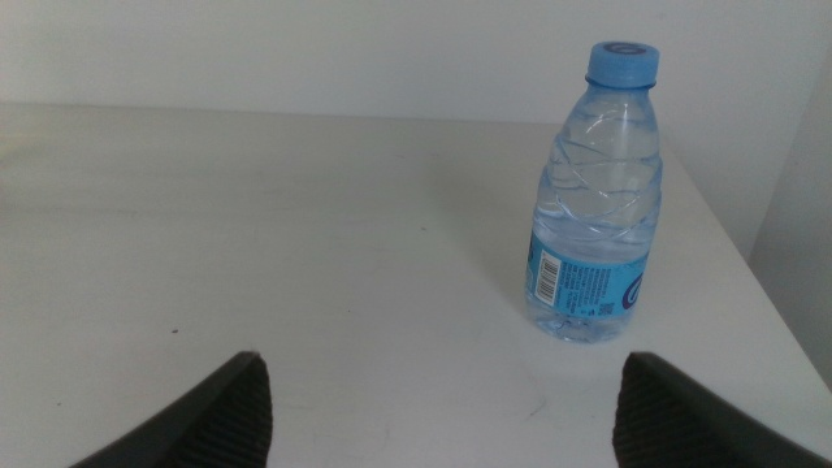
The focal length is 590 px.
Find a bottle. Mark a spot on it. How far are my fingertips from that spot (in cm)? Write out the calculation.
Where the fingertips would meet: pixel (448, 389), depth: about 11.9 cm
Bottle: pixel (599, 189), depth: about 29.4 cm
Ahead = object depth - fingertip depth = 29.4 - 11.9 = 17.5 cm
Right of the fingertips: about 8.5 cm
Down from the fingertips: about -5.4 cm
Distance = sqrt(ahead^2 + right^2 + down^2) = sqrt(17.5^2 + 8.5^2 + (-5.4)^2) = 20.2 cm
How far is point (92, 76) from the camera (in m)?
0.634
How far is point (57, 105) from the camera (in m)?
0.638
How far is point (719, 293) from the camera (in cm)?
39.0
